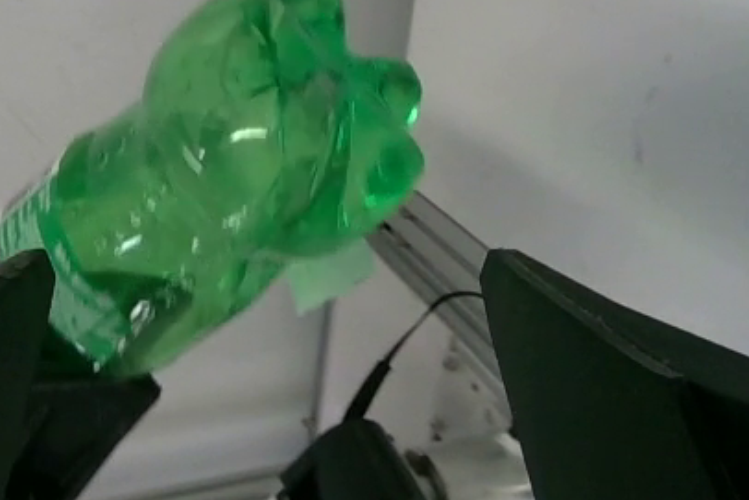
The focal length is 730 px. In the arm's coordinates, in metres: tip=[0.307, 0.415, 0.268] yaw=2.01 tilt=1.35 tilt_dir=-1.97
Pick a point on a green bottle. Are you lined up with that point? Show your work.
Green bottle: at (231, 155)
Spot straight below the gripper: (331, 259)
Offset right in the image ≈ -0.004 m
Offset up in the image ≈ 0.022 m
Image right, in the arm's axes = (cos(yaw), sin(yaw)) = (cos(2.01), sin(2.01)) = (-0.425, 0.905)
Image up, in the arm's axes = (-sin(yaw), cos(yaw)) = (-0.905, -0.425)
Move = offset right × image right + offset up × image up = -0.004 × (-0.425, 0.905) + 0.022 × (-0.905, -0.425) = (-0.018, -0.013) m
Goal = tip + move = (0.307, 0.415) + (-0.018, -0.013) = (0.289, 0.402) m
Length of the move = √((-0.018)² + (-0.013)²) = 0.022 m
Lined up (within 0.02 m)? 0.022 ≥ 0.02, so no
